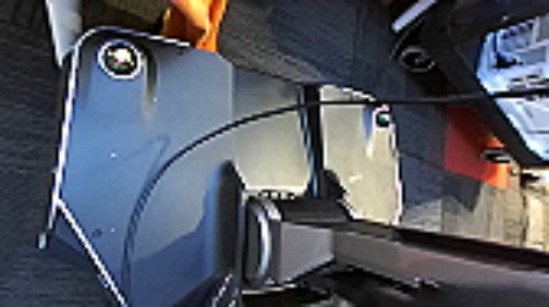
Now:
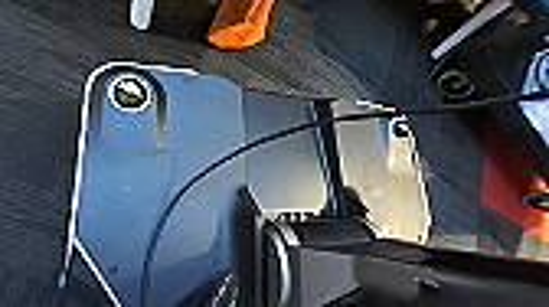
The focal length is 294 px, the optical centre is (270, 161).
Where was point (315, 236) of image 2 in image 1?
[295, 213]
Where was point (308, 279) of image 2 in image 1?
[287, 251]
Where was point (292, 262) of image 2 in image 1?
[273, 236]
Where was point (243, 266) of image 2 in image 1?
[225, 238]
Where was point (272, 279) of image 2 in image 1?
[253, 250]
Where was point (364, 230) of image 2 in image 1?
[341, 210]
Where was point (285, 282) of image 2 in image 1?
[265, 253]
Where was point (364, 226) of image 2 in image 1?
[341, 207]
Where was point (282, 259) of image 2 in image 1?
[264, 232]
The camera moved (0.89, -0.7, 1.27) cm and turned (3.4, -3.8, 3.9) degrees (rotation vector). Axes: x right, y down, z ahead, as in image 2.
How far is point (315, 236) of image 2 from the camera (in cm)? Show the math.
Match in image 1: (295, 213)
Lens distortion: small
Without the rotation = (295, 213) rotated by (-3.4, 3.8, -3.9) degrees = (319, 229)
Shift in y = 229 - 236 = -7 px, too small to triangulate
Estimated depth ~ 38.2 cm
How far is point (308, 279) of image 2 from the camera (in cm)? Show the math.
Match in image 1: (287, 251)
Lens distortion: small
Without the rotation = (287, 251) rotated by (-3.4, 3.8, -3.9) degrees = (314, 269)
Shift in y = 269 - 279 = -10 px
Pixels from centre = 269 - 161 = 108 px
Depth = (focal length * move down - pixels from centre * move ahead) / shift = (294 * (-0.7) - 108 * 1.27) / (-10) = (-205.8 - 137.16) / (-10) = -342.96 / (-10) = 34.3 cm
